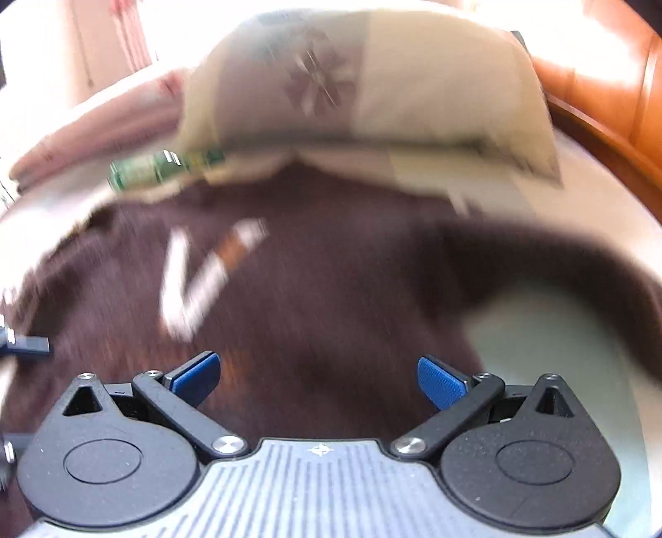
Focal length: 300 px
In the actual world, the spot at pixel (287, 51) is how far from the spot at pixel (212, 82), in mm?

130 millimeters

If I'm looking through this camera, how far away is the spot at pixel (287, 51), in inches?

13.6 inches

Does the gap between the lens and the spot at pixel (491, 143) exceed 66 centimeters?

No

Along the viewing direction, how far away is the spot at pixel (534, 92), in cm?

30.5 centimeters

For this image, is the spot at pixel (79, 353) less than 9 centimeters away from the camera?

No

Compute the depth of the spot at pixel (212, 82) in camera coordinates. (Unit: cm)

38.4 centimeters

